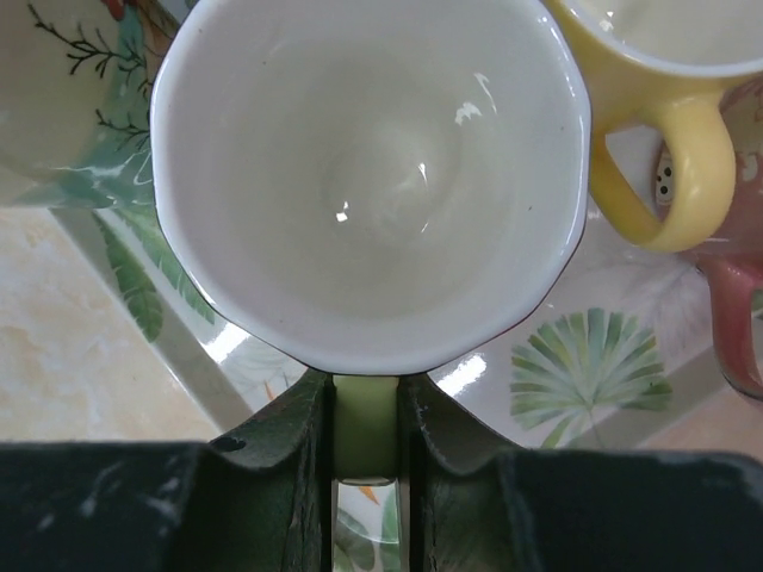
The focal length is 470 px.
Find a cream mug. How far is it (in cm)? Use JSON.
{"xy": [364, 205], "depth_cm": 11.2}
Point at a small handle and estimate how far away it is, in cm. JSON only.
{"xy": [734, 280], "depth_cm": 16.2}
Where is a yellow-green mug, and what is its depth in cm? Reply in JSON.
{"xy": [658, 60], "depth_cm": 9.5}
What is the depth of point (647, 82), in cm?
9.9
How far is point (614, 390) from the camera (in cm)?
20.8
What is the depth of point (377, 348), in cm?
9.3
